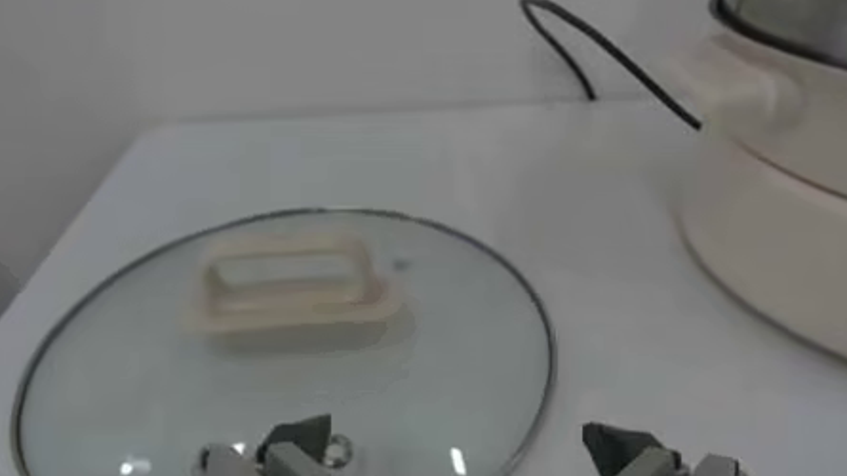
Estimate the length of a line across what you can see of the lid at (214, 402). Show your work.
Real size ~ 27.6 cm
Endpoints: (17, 468), (535, 295)
Size in the image = sqrt((535 - 17)**2 + (468 - 295)**2) = 546 px
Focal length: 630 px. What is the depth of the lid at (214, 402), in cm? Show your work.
Distance from the camera = focal length * real size / size in the image = 630 * 27.6 / 546 = 31.8 cm
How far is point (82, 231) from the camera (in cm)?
45.5
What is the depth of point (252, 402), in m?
0.308
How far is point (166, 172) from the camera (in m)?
0.526
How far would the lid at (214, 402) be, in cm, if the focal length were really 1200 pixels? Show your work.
Distance from the camera = focal length * real size / size in the image = 1200 * 27.6 / 546 = 60.7 cm
